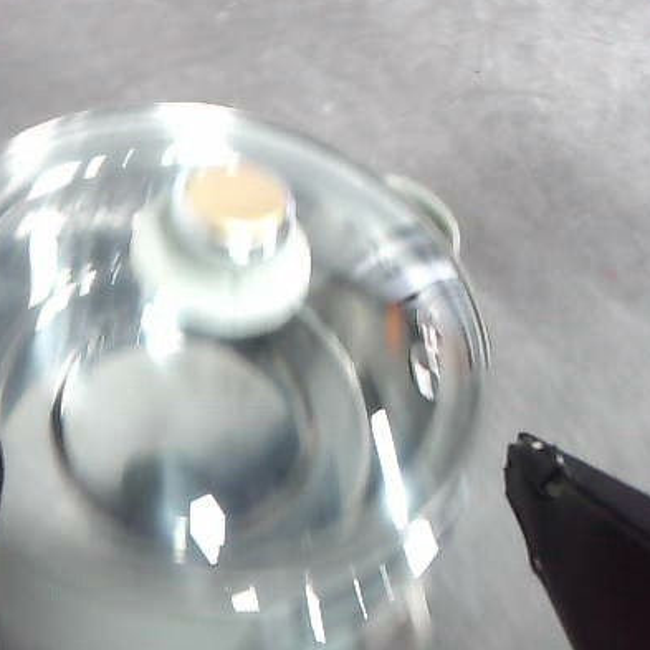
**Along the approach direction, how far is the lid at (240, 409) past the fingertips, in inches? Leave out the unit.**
10.8

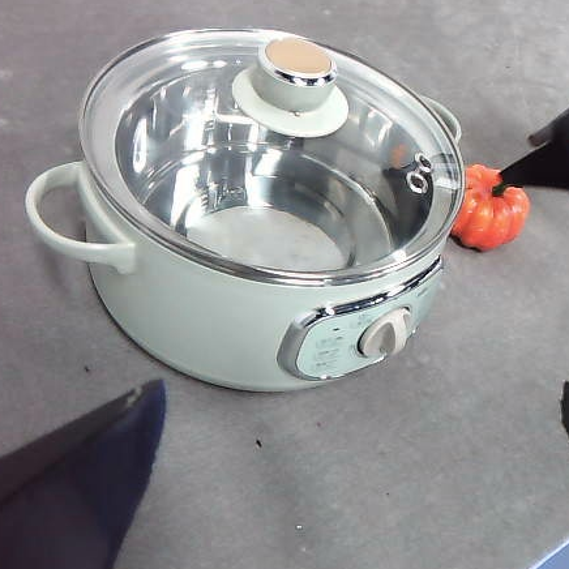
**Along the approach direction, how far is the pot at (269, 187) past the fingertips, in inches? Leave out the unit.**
15.2

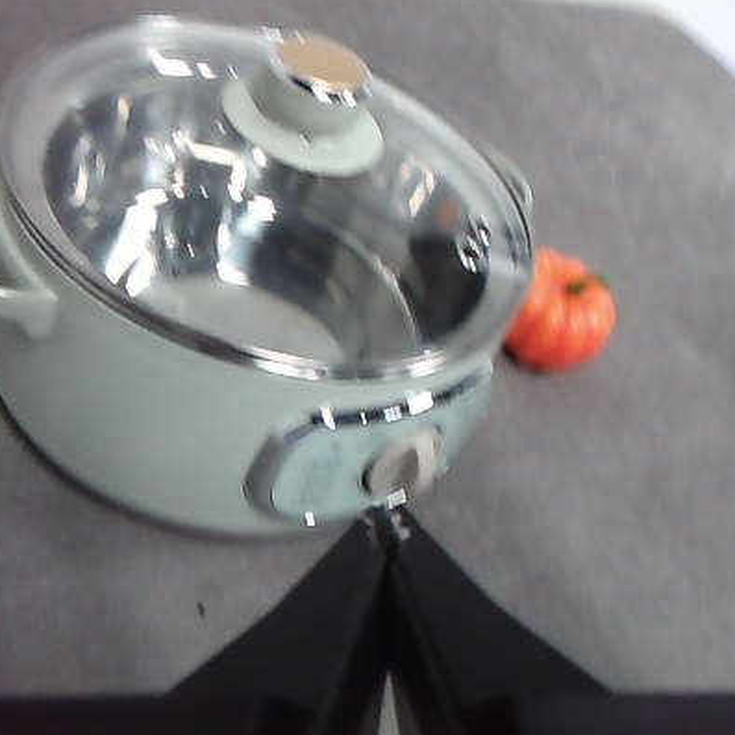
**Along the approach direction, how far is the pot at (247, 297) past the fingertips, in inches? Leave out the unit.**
14.6

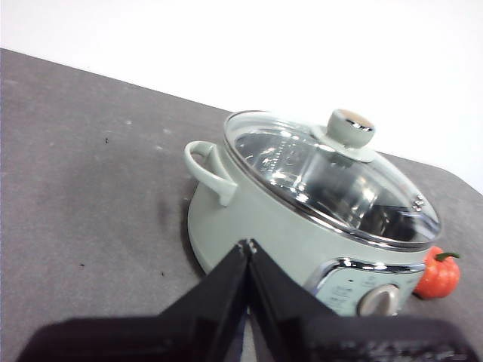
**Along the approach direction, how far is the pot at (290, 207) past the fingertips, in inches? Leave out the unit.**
4.8

